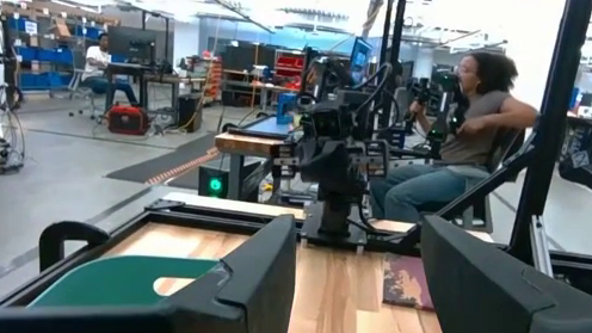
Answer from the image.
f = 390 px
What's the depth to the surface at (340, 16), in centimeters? Approximately 488.4 cm
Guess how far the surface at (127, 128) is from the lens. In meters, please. Approximately 5.203 m
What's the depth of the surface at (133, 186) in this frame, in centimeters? Approximately 346.3 cm
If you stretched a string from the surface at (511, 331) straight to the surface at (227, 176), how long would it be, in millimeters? Approximately 2427 mm
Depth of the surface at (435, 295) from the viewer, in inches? Approximately 3.7 in
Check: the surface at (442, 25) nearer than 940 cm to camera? Yes
